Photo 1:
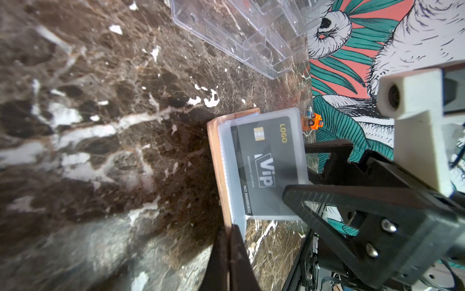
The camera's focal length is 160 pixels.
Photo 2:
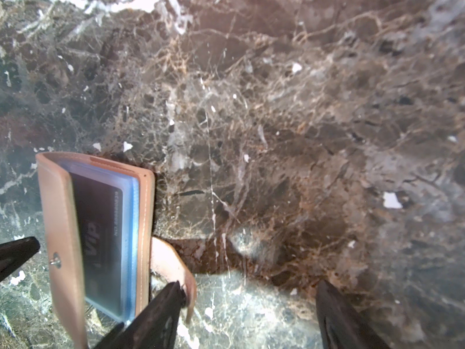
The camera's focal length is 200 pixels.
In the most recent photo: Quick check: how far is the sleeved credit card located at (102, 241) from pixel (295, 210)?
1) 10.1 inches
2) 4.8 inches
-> 2) 4.8 inches
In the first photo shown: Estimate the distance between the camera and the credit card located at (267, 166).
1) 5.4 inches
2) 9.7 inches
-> 1) 5.4 inches
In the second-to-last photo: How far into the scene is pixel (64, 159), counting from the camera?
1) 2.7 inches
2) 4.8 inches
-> 1) 2.7 inches
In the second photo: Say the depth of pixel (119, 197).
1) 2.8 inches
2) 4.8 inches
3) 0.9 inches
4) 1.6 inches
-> 2) 4.8 inches
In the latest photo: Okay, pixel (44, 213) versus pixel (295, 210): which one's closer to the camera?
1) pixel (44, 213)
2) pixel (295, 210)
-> 2) pixel (295, 210)
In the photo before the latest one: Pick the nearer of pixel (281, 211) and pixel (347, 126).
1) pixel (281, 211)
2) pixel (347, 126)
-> 1) pixel (281, 211)
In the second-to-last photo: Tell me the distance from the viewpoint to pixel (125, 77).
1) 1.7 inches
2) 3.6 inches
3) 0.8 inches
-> 2) 3.6 inches
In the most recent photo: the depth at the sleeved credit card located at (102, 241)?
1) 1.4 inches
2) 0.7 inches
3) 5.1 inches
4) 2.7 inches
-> 3) 5.1 inches
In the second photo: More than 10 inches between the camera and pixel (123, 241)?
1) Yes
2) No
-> 2) No
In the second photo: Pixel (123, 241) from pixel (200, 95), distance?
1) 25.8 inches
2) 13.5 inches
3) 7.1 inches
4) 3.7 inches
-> 4) 3.7 inches
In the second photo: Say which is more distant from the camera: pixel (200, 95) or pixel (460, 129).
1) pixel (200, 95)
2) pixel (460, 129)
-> 1) pixel (200, 95)
